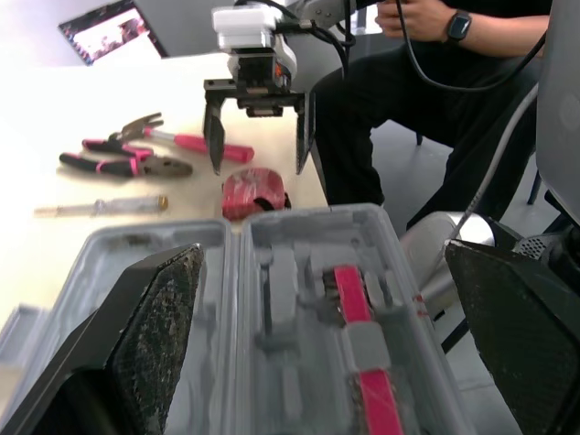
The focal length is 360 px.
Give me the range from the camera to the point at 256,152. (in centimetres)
The depth is 39.5 cm.
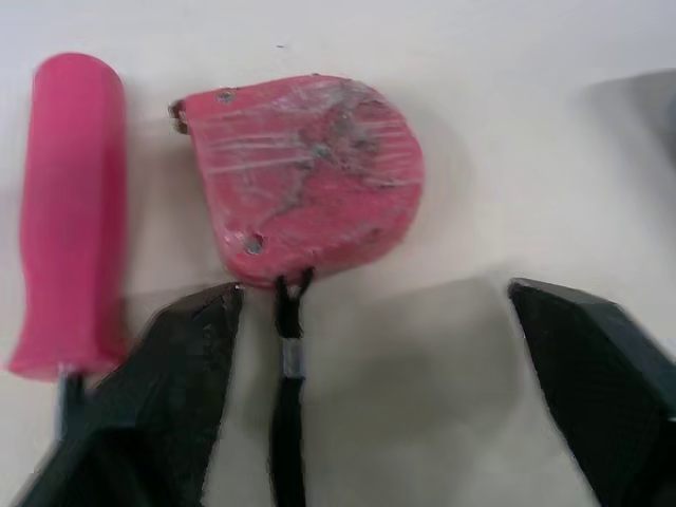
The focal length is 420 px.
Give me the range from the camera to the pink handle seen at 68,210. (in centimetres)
The depth is 9.7 cm.
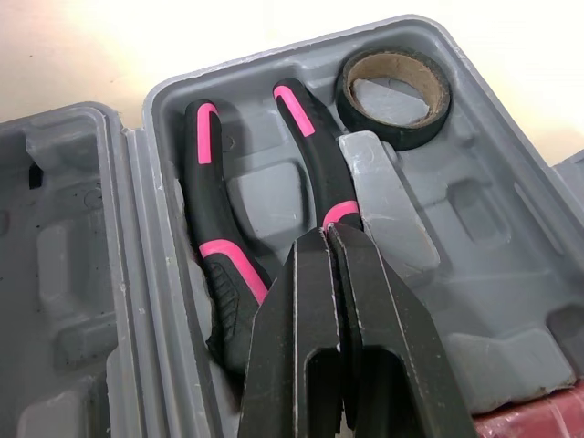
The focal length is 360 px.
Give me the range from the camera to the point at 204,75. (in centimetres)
The depth is 12.0 cm.
